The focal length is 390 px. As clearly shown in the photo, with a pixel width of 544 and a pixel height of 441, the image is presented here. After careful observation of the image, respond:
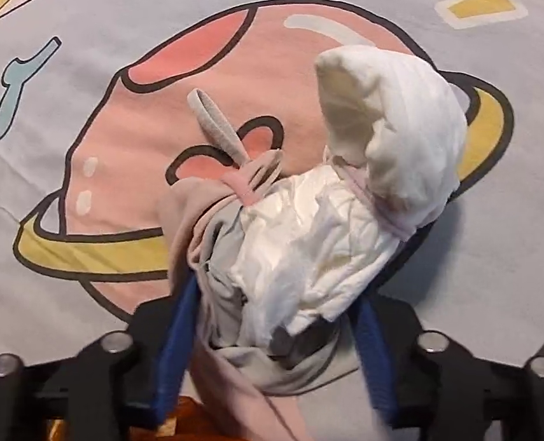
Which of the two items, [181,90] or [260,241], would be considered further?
[181,90]

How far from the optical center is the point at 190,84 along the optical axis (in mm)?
152

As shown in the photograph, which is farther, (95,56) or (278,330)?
(95,56)

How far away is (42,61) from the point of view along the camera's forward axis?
18.7cm

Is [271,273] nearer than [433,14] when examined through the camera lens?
Yes

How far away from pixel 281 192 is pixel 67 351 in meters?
0.115

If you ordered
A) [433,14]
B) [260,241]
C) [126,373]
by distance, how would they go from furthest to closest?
[433,14] > [260,241] > [126,373]

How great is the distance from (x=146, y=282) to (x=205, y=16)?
0.119 m

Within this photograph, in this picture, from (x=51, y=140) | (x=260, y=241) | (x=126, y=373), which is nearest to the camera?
(x=126, y=373)

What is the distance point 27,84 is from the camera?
0.186 m

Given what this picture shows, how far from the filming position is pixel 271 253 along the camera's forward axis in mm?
96

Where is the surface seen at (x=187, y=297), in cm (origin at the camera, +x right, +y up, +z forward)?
(-2.3, -2.1, 10.3)

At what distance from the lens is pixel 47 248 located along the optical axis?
0.155 metres

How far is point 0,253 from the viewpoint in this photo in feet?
0.534

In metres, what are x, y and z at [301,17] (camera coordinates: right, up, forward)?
(0.013, 0.084, 0.147)

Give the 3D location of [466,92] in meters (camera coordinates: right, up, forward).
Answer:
(0.070, 0.044, 0.122)

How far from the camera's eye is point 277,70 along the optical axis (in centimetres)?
14.3

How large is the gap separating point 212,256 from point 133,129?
3.14 inches

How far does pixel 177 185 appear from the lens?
129mm

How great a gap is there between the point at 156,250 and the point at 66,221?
0.050 metres

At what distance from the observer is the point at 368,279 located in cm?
9.7
